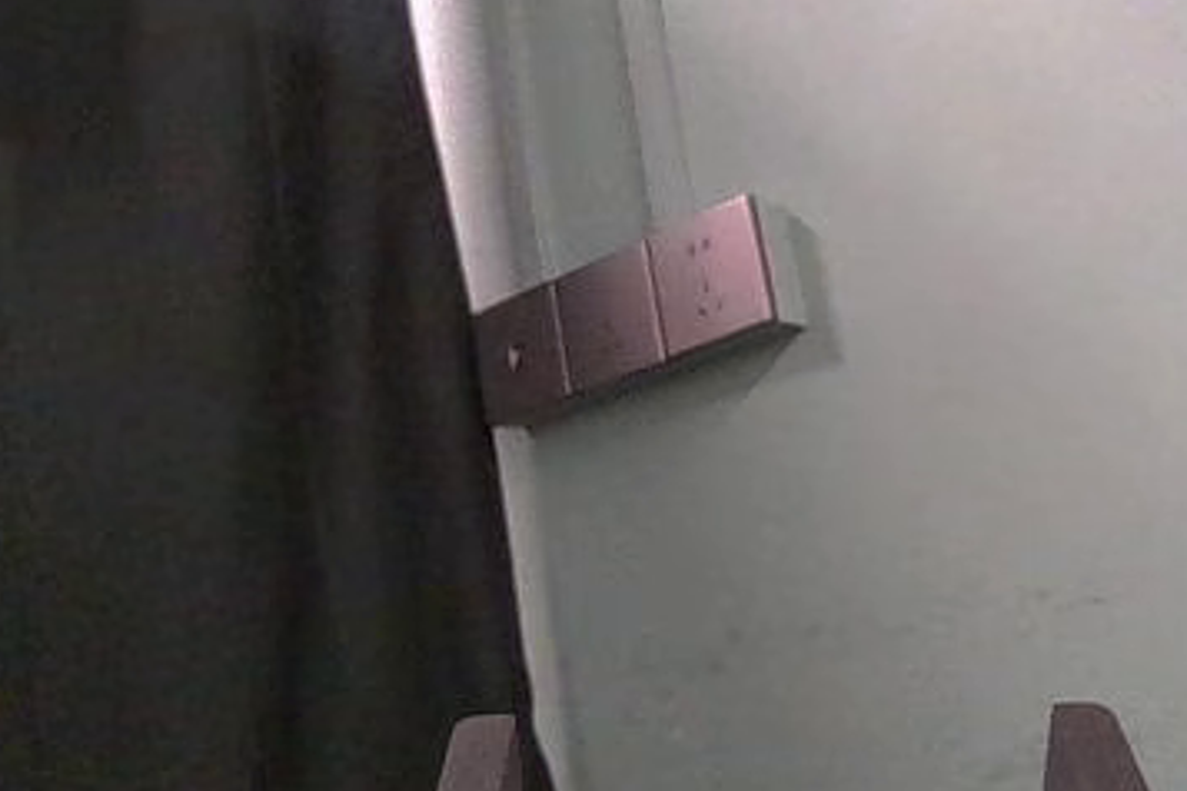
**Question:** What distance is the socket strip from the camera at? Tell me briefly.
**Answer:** The z-distance from the camera to the socket strip is 32.8 inches.

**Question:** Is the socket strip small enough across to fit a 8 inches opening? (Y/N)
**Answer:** Y

